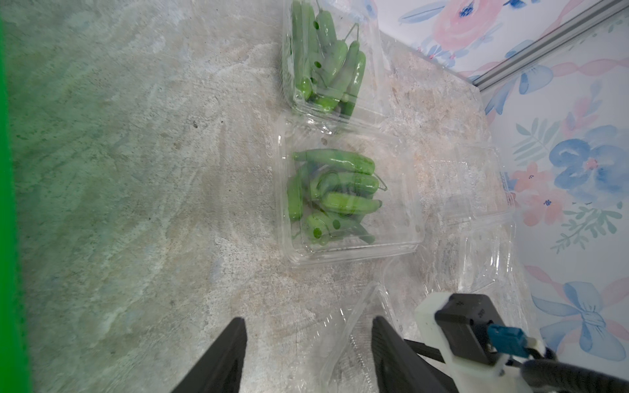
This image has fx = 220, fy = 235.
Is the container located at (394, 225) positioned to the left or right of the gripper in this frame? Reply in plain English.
Right.
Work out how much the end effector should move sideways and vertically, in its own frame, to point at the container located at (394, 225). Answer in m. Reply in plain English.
Move 0.125 m right and 0.090 m down.
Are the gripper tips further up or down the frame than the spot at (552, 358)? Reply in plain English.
The gripper tips are further up in the frame.
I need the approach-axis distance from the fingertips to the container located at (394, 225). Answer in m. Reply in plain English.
0.211 m in the pointing direction.
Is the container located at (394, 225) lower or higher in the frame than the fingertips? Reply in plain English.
The container located at (394, 225) is higher in the frame.
